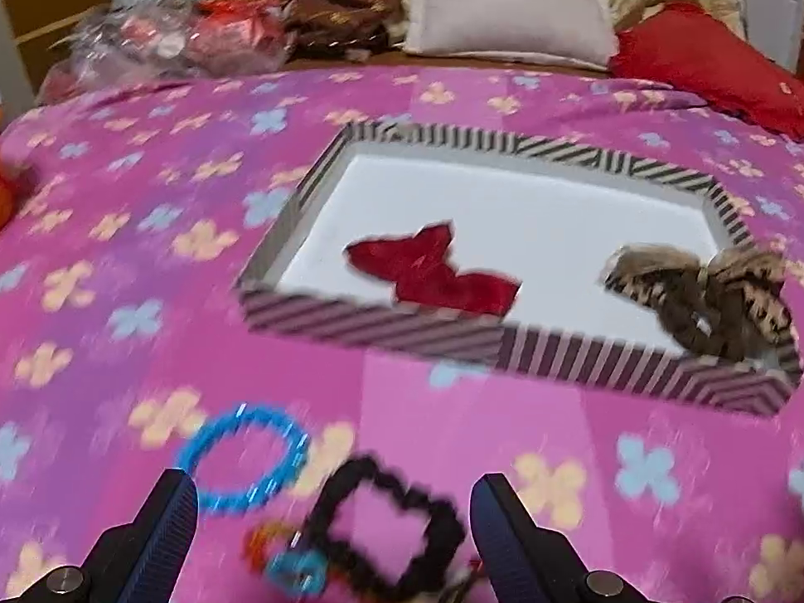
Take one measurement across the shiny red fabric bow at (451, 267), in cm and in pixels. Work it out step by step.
Physical span ≈ 10.2 cm
Opposite edges: (346, 250), (509, 277)
Apparent span = √((509 - 346)² + (277 - 250)²) = 165 px
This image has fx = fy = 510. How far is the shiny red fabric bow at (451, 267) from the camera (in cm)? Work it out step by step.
Depth = focal length × physical span / apparent span = 510 × 10.2 / 165 = 31.5 cm
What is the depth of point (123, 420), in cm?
26.9
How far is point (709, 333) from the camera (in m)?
0.25
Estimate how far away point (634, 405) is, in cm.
23.8
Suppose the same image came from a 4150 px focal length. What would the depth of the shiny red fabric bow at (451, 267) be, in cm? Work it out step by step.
Depth = focal length × physical span / apparent span = 4150 × 10.2 / 165 = 256.5 cm
